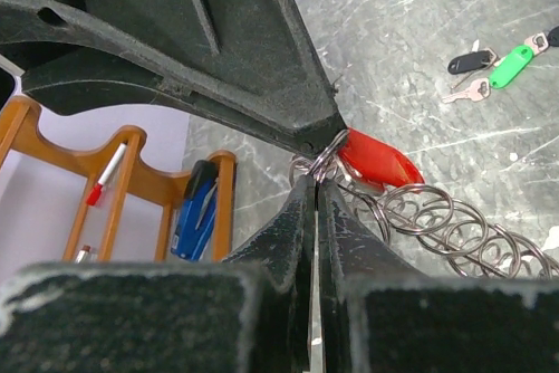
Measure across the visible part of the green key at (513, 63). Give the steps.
True span ≈ 5.0 cm
Edge pixels: (492, 85), (530, 47)
Span in the image = √((530 − 492)² + (85 − 47)²) = 54 px
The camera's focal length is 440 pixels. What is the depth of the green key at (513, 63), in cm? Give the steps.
Distance = focal length × true span ÷ span in the image = 440 × 5.0 ÷ 54 = 40.7 cm
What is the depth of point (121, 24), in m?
0.121
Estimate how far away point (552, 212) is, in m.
0.336
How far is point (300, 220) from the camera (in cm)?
10.5
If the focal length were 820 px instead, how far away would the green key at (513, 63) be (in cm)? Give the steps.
Distance = focal length × true span ÷ span in the image = 820 × 5.0 ÷ 54 = 75.9 cm
